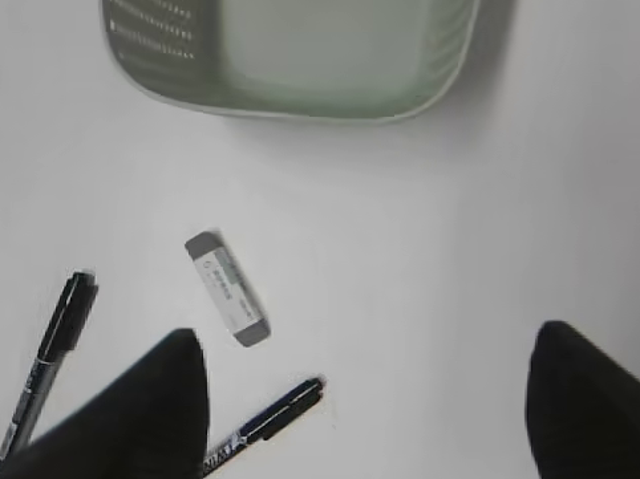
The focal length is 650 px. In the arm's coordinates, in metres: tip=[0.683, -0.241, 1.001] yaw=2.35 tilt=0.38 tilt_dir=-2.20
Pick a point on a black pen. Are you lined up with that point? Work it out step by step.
Black pen: at (79, 292)
Spot straight below the gripper: (387, 265)
Gap right in the image ≈ -0.160 m
Gap up in the image ≈ -0.013 m
Image right, in the arm's axes = (cos(yaw), sin(yaw)) = (cos(2.35), sin(2.35)) = (-0.703, 0.711)
Image up, in the arm's axes = (-sin(yaw), cos(yaw)) = (-0.711, -0.703)
Move = gap right × image right + gap up × image up = -0.160 × (-0.703, 0.711) + (-0.013) × (-0.711, -0.703) = (0.122, -0.105) m
Goal = tip + move = (0.683, -0.241) + (0.122, -0.105) = (0.805, -0.346) m
Distance to move = √(0.122² + (-0.105)²) = 0.161 m
Lined up (within 0.02 m)? 0.161 ≥ 0.02, so no
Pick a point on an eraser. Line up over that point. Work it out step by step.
Eraser: at (244, 319)
Spot straight below the gripper: (387, 265)
Gap right in the image ≈ -0.074 m
Gap up in the image ≈ -0.027 m
Image right, in the arm's axes = (cos(yaw), sin(yaw)) = (cos(2.35), sin(2.35)) = (-0.703, 0.711)
Image up, in the arm's axes = (-sin(yaw), cos(yaw)) = (-0.711, -0.703)
Move = gap right × image right + gap up × image up = -0.074 × (-0.703, 0.711) + (-0.027) × (-0.711, -0.703) = (0.071, -0.034) m
Goal = tip + move = (0.683, -0.241) + (0.071, -0.034) = (0.754, -0.275) m
Distance to move = √(0.071² + (-0.034)²) = 0.079 m
Already lined up (within 0.02 m)? 0.079 ≥ 0.02, so no
